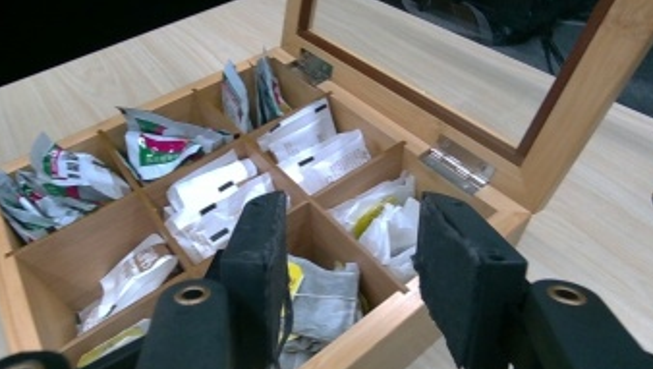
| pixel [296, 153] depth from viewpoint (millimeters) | 280 |
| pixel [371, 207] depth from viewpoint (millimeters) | 237 |
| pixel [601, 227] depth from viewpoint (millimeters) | 296 |
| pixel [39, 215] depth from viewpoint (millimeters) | 228 |
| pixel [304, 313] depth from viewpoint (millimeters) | 198 |
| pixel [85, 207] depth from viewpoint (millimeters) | 228 |
